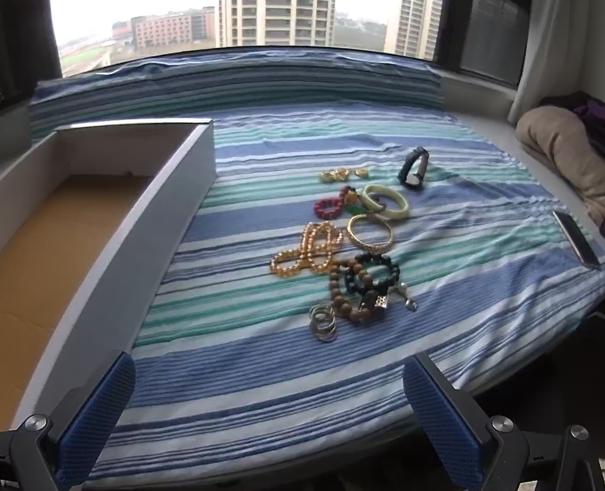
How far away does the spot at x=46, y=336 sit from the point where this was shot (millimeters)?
255 millimeters.
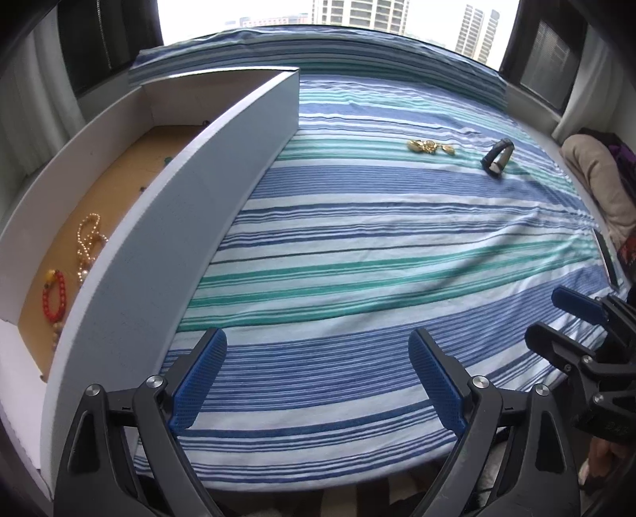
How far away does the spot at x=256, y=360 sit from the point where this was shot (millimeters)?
170 millimeters.
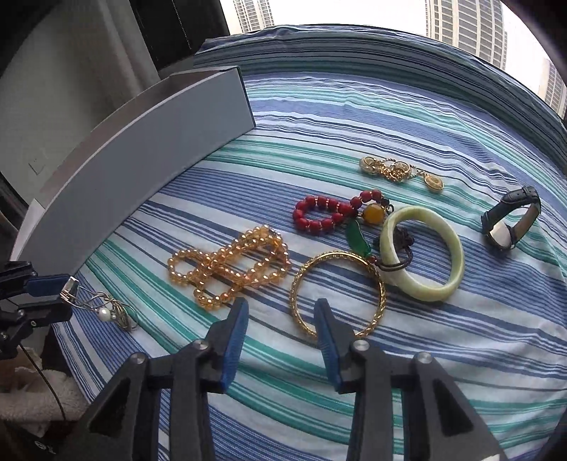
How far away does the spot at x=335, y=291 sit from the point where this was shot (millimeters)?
146 millimeters.
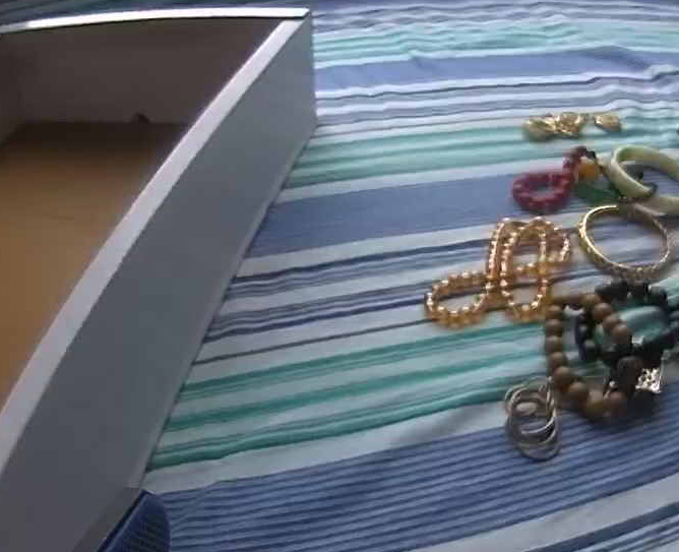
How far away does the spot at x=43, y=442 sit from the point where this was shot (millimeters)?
209 millimeters.
